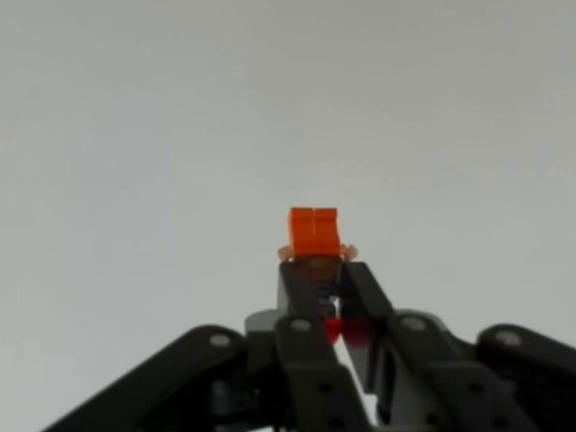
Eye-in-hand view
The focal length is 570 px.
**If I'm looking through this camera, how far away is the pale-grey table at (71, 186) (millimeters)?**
244 millimeters.

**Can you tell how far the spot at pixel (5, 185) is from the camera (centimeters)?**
24.5 centimeters.

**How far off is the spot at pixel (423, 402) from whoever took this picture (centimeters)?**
10.6 centimeters.

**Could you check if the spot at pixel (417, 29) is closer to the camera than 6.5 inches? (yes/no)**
No.

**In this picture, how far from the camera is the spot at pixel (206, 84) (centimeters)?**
23.5 centimeters.

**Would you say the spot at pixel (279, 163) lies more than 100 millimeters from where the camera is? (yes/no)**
Yes.

